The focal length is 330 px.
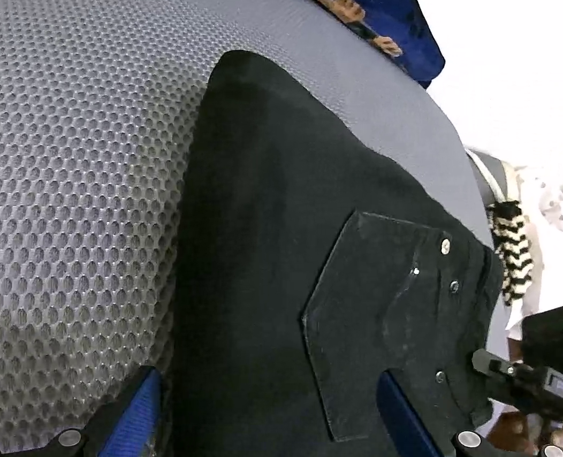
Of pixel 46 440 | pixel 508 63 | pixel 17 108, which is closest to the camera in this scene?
pixel 46 440

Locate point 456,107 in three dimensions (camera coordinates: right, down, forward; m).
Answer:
(0.411, -0.302, 0.671)

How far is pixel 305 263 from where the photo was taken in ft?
0.428

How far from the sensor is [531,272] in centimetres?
85.7

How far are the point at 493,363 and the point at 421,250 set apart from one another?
0.142 meters

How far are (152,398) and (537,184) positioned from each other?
1.327 meters

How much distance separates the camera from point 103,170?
0.414ft

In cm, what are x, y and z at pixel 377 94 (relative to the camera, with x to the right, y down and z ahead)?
(11.1, -16.0, 35.3)

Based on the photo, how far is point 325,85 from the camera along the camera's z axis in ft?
0.900

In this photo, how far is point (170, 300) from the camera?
0.431 feet

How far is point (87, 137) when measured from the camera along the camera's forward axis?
125 mm

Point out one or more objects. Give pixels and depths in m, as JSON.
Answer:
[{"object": "folded black pants", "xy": [295, 305], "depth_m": 0.124}, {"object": "back pocket", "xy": [380, 316], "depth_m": 0.156}]

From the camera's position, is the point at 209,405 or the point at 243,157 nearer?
the point at 209,405

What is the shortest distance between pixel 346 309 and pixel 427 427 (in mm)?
74

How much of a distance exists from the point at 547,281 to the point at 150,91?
1.232 m

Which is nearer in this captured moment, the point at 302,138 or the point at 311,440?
the point at 311,440

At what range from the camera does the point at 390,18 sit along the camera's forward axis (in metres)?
0.355

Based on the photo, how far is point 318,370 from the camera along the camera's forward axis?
0.403ft
